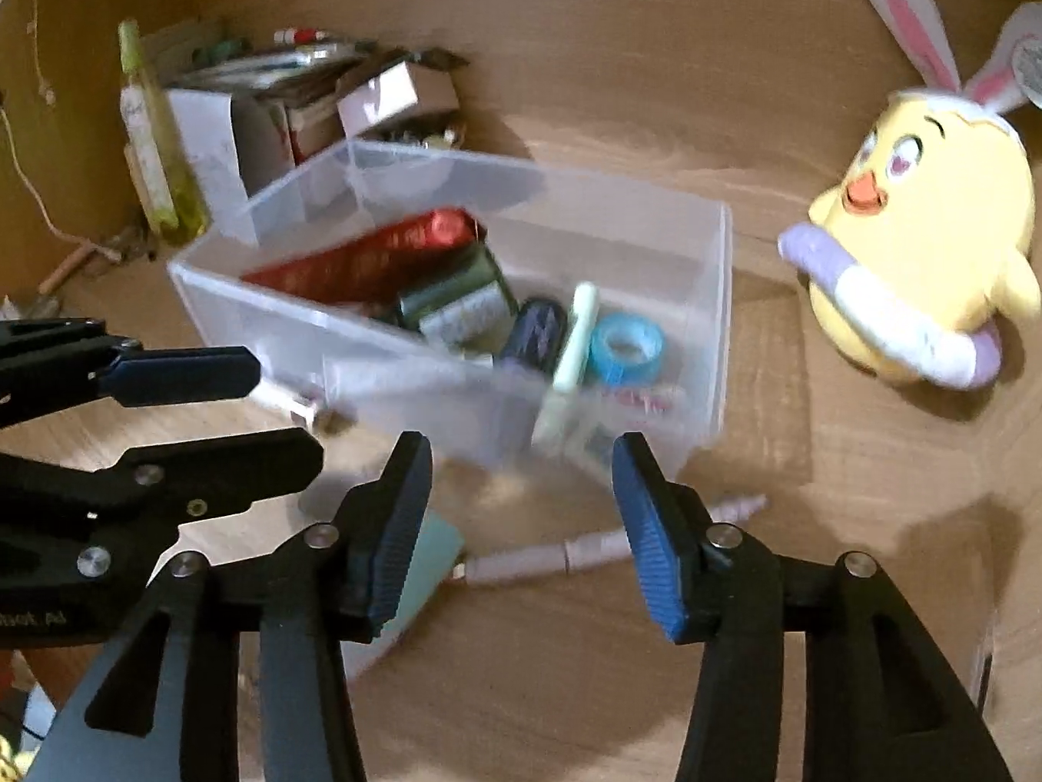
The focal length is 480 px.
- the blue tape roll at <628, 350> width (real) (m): 0.04
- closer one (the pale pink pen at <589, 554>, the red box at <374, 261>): pale pink pen
